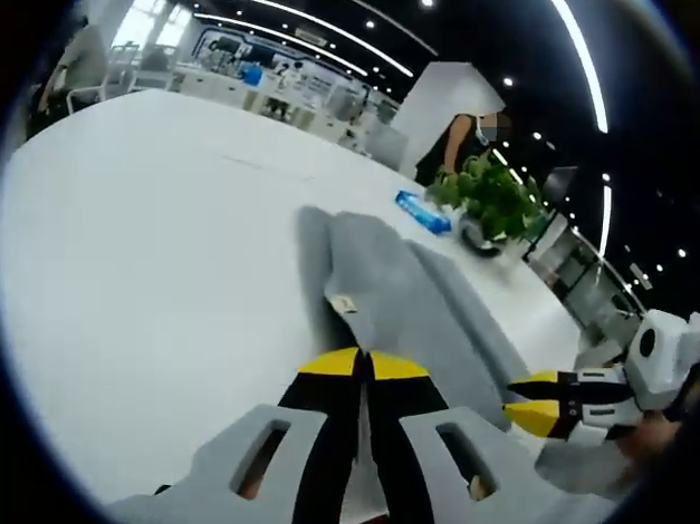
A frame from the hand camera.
- Quick sanity check: the person at pixel (454, 145) more than 2 metres out from the camera?
[1] Yes
[2] No
- 2
- How far off is pixel (161, 299) from whoever took this picture?
[1] 0.293 metres
[2] 0.135 metres
- 2
- Checking: how far is pixel (408, 416) from my camera right now?
[1] 0.031 metres
[2] 0.064 metres
[3] 0.015 metres
[4] 0.007 metres
- 2
- Distance of pixel (181, 242) from the lens?
[1] 0.099 metres
[2] 0.184 metres
- 2
- Is it pixel (246, 94) or pixel (392, 183) that's farther from the camera?
[1] pixel (392, 183)
[2] pixel (246, 94)
- 2
- What is the distance between the camera and pixel (446, 85)?
[1] 1.935 metres
[2] 2.721 metres
- 2
- Report the point-to-point distance between the person at pixel (454, 145) and pixel (446, 85).
[1] 2.519 metres
[2] 1.178 metres
[3] 0.805 metres
[4] 1.723 metres
- 1
- What's the distance to pixel (449, 109) from the camera position?
[1] 5.148 metres
[2] 2.662 metres
- 2
